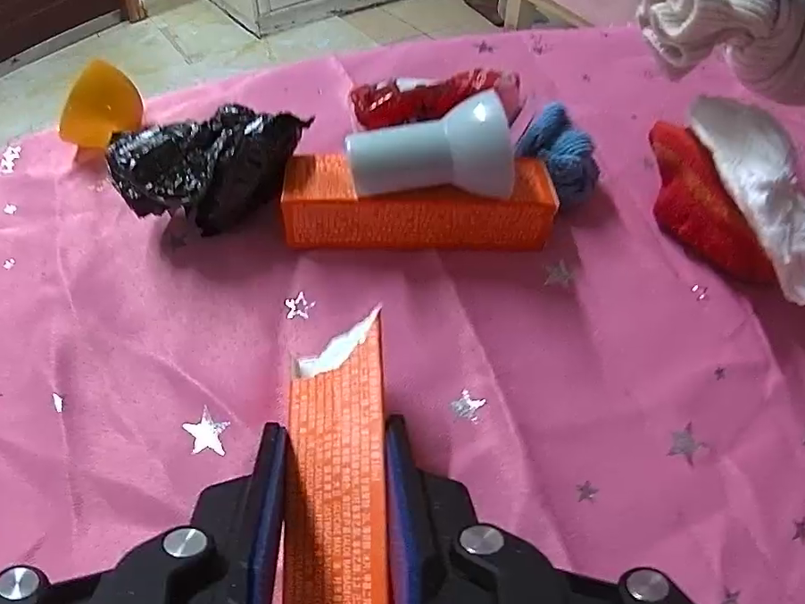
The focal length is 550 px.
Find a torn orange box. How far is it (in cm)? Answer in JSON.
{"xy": [320, 213], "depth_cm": 17.5}
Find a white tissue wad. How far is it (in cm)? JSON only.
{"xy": [752, 152], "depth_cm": 13.8}
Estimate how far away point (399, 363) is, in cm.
16.2
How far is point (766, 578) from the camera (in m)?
0.107
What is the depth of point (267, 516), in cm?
8.7
